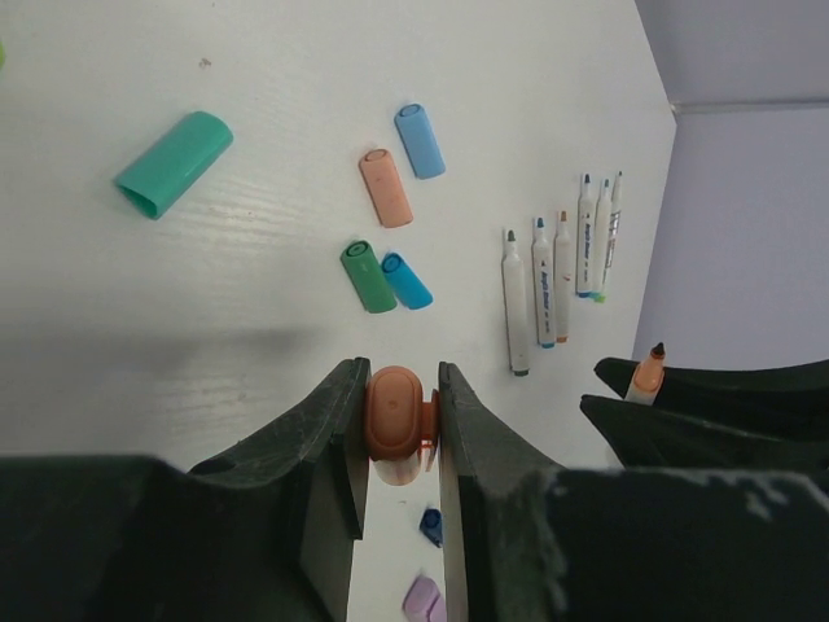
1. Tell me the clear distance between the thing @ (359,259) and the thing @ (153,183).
6.6 cm
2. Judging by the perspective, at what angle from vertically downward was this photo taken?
57 degrees
